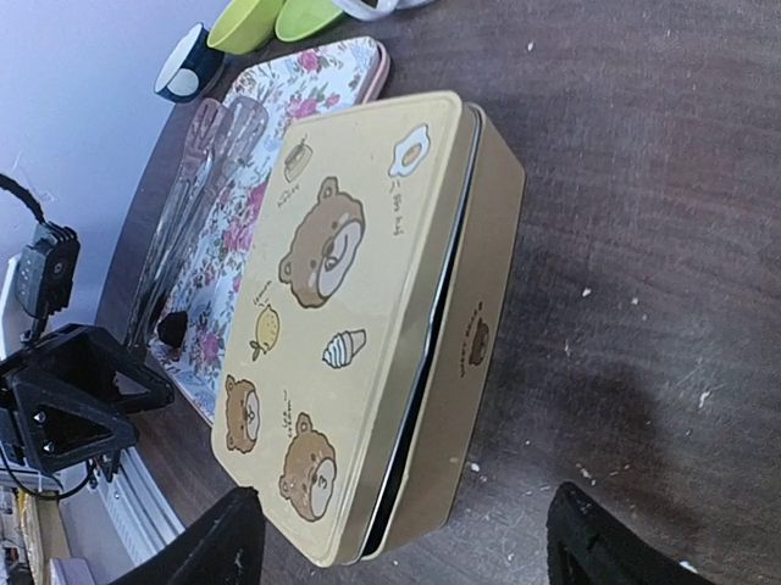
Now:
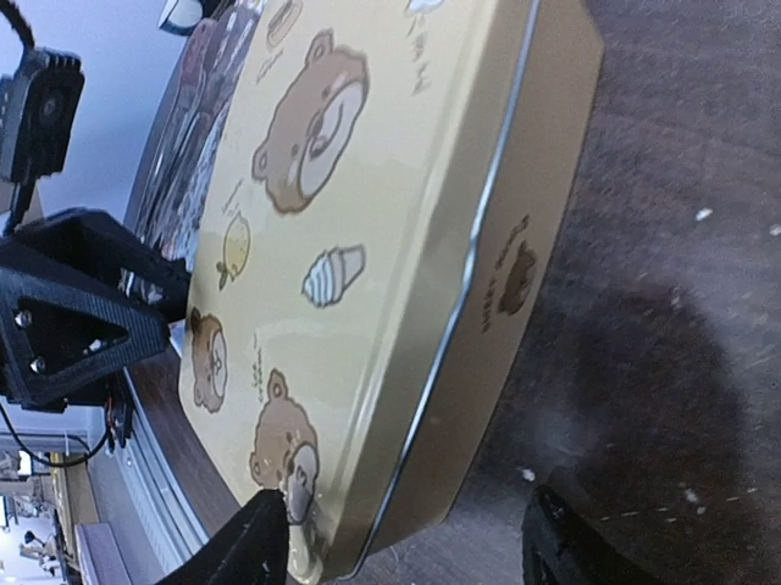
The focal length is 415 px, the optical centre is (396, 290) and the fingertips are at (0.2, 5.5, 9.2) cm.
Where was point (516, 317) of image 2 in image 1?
[480, 367]
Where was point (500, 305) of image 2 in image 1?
[470, 360]
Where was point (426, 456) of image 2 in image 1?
[429, 456]
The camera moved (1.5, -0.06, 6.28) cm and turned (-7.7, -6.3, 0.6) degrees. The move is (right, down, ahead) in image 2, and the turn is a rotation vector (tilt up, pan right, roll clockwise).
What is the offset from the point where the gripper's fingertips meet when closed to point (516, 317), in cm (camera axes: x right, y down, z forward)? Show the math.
Same point in image 1: (480, 367)
Lens distortion: too large to triangulate
Estimated depth ≈ 11.1 cm
Right of the camera = (x - centre x) · depth / focal length = (516 - 396) · 11.1 / 415 = 3.2 cm
Down from the camera = (y - centre y) · depth / focal length = (317 - 290) · 11.1 / 415 = 0.7 cm
From the fingertips = (right, down, depth) - fingertips = (3.2, 0.7, 11.1) - (0.2, 5.5, 9.2) = (3.0, -4.8, 1.9) cm
Between the fingers? no
